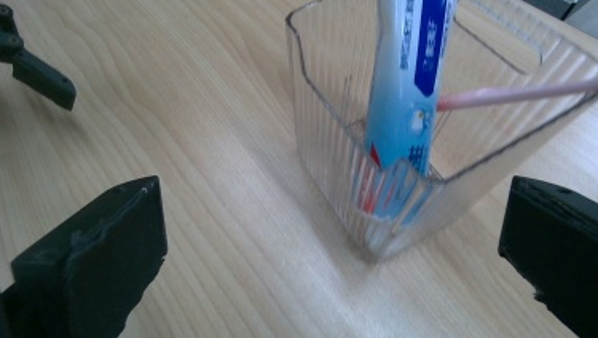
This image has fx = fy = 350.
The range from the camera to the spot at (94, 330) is 6 cm.
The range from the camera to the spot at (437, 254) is 21 cm.
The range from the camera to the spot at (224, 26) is 33 cm.
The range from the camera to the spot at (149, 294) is 20 cm.
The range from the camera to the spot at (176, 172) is 24 cm.
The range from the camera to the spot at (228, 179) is 24 cm.
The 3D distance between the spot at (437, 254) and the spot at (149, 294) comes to 17 cm.
